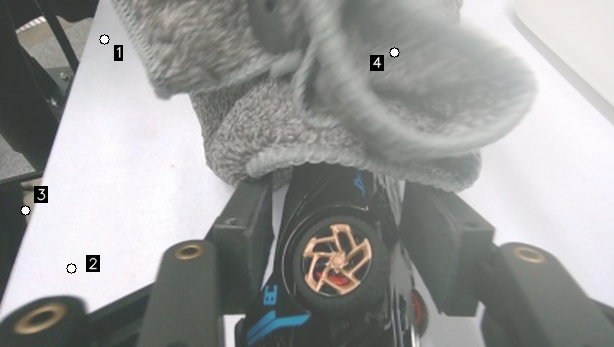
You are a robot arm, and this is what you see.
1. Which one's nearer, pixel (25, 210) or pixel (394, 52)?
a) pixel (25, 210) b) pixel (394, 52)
b
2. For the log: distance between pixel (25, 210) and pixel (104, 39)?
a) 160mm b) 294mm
a
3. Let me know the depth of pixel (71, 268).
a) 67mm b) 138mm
b
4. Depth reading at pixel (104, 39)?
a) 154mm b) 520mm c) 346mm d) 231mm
d
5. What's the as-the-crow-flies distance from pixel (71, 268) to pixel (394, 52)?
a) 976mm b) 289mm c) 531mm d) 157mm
d
